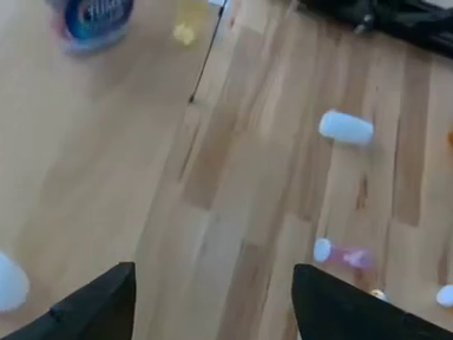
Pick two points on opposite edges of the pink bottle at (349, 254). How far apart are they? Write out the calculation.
Physical size ≈ 7.3 cm
Edge pixels: (313, 249), (371, 258)
Size in pixels = √((371 − 313)² + (258 − 249)²) = 59 px
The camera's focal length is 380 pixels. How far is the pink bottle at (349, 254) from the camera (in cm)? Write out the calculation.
Depth = focal length × physical size ÷ size in pixels = 380 × 7.3 ÷ 59 = 47.0 cm
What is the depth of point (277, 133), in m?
0.498
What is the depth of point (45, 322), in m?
0.069
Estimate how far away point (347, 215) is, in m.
0.477
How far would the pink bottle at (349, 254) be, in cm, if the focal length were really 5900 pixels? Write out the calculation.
Depth = focal length × physical size ÷ size in pixels = 5900 × 7.3 ÷ 59 = 730.0 cm
